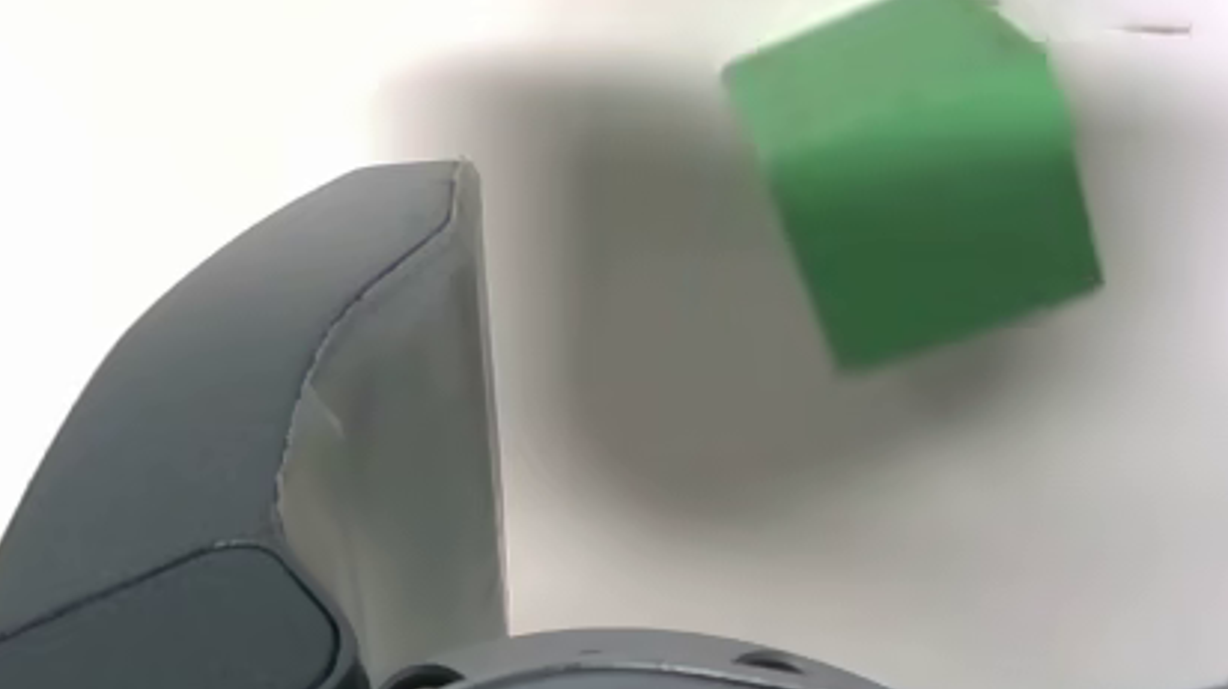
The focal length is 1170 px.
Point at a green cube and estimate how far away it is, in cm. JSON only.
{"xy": [907, 123], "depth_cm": 15.8}
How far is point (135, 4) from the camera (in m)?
0.194
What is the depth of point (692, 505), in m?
0.241
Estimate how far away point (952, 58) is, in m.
0.164
